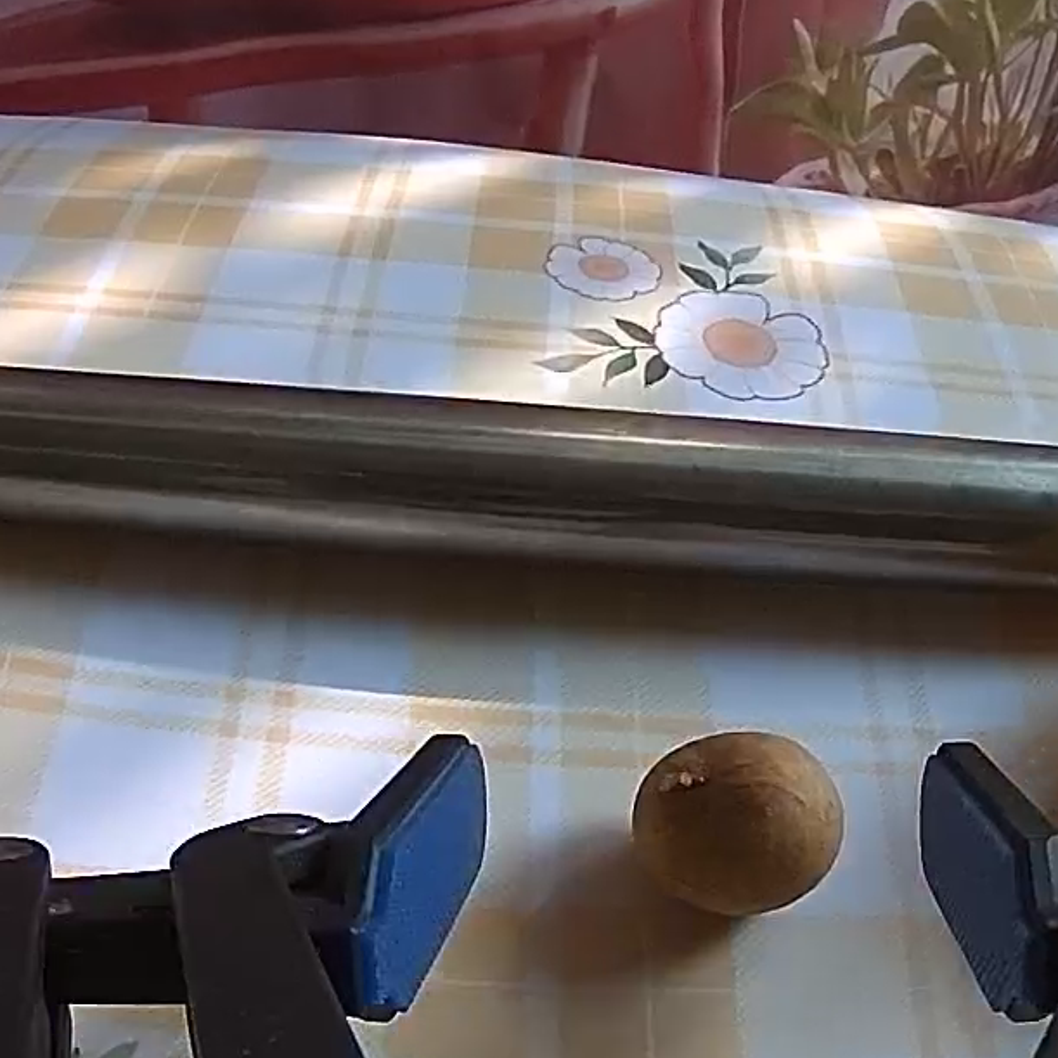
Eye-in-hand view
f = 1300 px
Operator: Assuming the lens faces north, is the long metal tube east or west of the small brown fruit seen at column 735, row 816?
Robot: West.
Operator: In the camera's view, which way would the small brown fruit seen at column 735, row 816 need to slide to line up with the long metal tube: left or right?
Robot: Left.
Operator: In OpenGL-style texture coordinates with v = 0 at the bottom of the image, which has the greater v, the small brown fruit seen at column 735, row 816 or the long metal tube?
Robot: The long metal tube.
